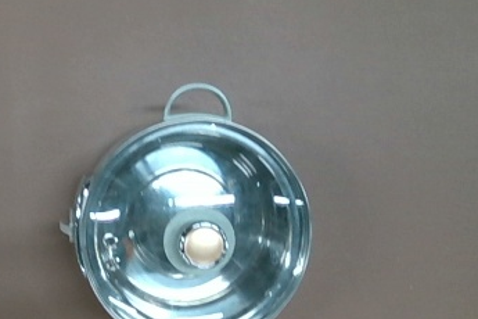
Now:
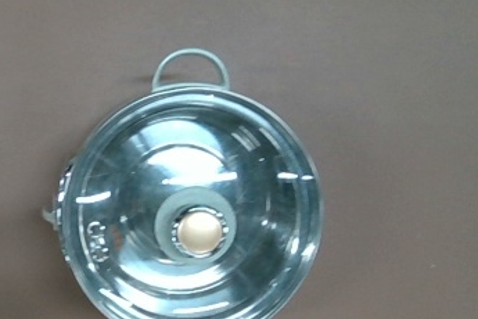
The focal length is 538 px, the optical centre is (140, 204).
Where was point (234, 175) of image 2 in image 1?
[233, 198]
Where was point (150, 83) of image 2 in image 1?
[161, 113]
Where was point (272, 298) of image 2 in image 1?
[266, 308]
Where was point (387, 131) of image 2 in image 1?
[371, 162]
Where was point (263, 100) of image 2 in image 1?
[262, 131]
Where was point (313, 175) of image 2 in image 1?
[304, 200]
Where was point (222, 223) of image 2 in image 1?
[223, 238]
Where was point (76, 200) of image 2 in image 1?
[91, 215]
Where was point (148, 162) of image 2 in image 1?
[157, 184]
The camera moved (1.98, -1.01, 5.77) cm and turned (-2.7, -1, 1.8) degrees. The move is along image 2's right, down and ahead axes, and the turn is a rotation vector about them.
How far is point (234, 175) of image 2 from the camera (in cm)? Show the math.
Same point in image 1: (233, 198)
Lens distortion: small
With the camera's turn undone = (233, 198) rotated by (2.7, 1, -1.8) degrees = (242, 169)
Shift in x = 242 − 234 = 8 px, too small to triangulate
Depth by eye ≈ 57.2 cm
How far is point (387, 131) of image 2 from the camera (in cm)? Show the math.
Same point in image 1: (371, 162)
Lens distortion: small
With the camera's turn undone = (371, 162) rotated by (2.7, 1, -1.8) degrees = (382, 128)
Shift in x = 382 − 387 = -5 px, too small to triangulate
Depth by eye ≈ 61.9 cm
